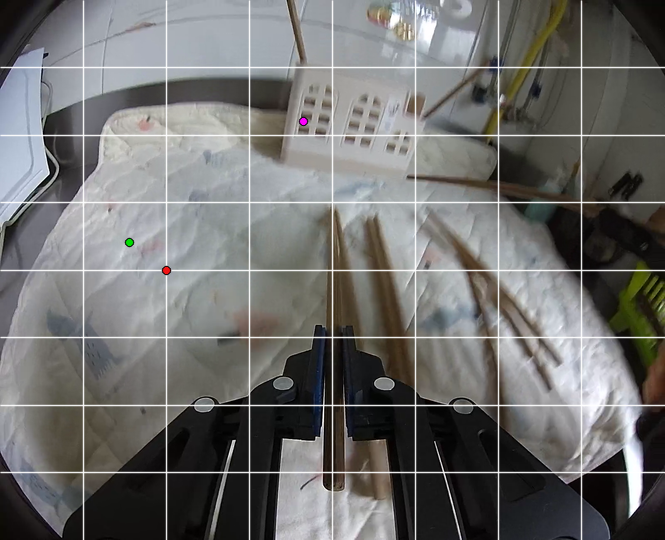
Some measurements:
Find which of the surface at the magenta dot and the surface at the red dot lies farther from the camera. the surface at the magenta dot
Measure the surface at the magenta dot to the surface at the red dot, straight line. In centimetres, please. approximately 24 centimetres
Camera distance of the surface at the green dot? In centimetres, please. approximately 16 centimetres
